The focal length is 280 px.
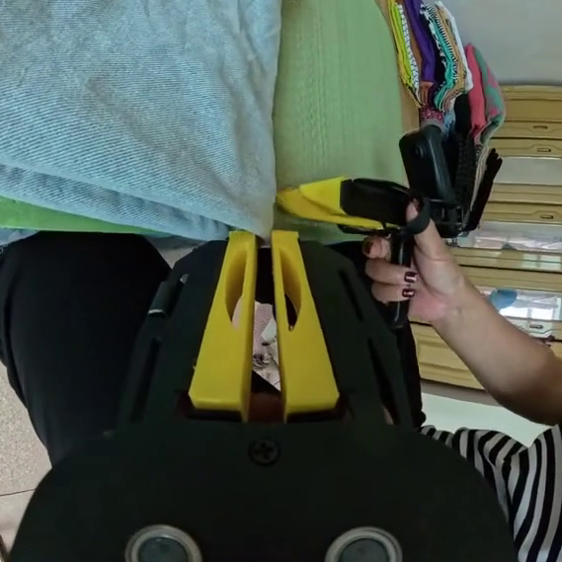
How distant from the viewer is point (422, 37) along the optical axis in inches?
33.05

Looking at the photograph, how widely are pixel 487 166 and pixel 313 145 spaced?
145.6 centimetres

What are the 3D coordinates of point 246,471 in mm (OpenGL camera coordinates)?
(-6, -39, -49)

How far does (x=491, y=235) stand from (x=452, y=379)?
1273mm

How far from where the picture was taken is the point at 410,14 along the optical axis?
2.658 feet

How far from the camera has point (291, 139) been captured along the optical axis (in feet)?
1.218

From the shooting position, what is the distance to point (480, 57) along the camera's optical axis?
41.07 inches

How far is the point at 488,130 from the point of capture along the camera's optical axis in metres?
1.258

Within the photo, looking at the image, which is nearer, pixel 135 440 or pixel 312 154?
pixel 135 440

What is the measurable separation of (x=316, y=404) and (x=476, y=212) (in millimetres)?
1674

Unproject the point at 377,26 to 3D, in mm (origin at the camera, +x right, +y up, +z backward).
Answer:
(385, 930, -715)

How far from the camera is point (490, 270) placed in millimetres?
1817

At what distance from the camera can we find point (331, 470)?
50 mm

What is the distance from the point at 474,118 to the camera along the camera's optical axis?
1.202m

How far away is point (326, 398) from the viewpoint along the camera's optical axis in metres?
0.068

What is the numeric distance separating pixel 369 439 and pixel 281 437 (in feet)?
0.063

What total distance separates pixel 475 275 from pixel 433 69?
1589mm

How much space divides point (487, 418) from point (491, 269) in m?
1.289

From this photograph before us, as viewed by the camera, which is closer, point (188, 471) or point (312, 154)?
point (188, 471)

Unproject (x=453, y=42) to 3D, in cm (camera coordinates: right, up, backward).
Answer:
(81.7, 103.4, -80.6)
